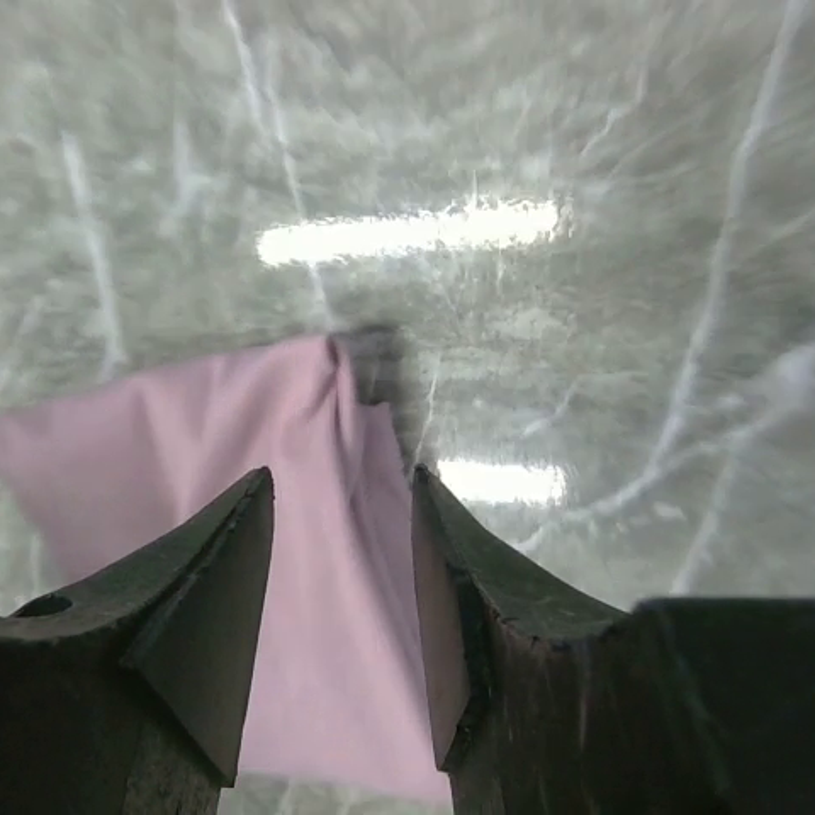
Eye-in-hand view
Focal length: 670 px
How much reach is still needed along the approach axis to get level with the pink cloth located at (106, 467) (meters)? Leave out the unit. 0.099
hmm, the pink cloth located at (106, 467)... left of my hand or right? left
